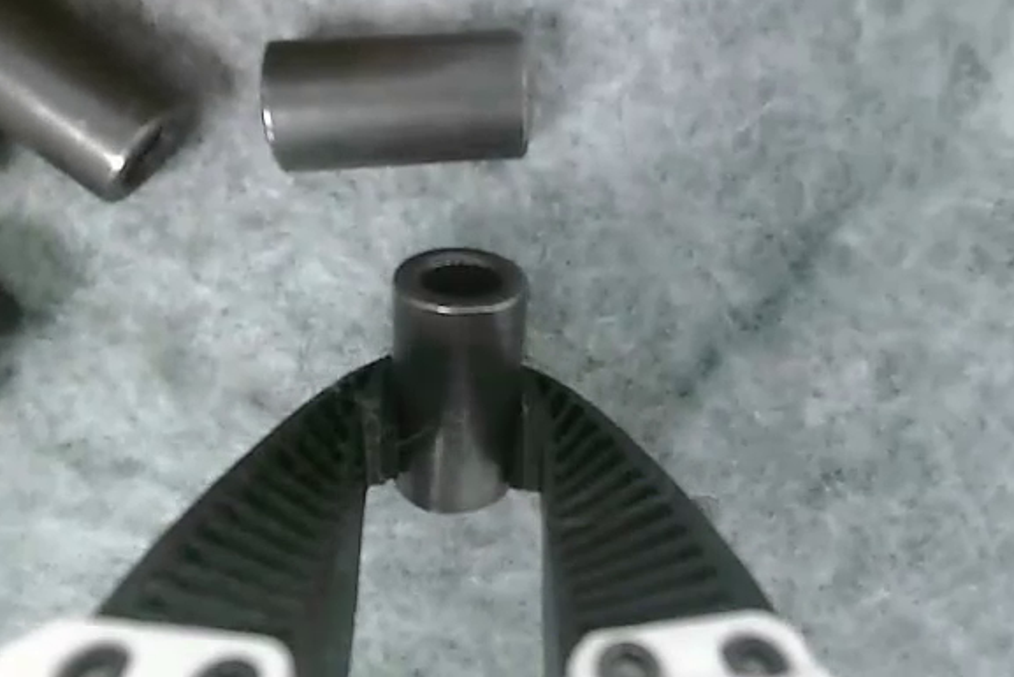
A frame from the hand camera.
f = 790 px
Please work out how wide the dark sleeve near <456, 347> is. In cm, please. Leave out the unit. 1.8
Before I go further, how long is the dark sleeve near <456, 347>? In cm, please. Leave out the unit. 3.8
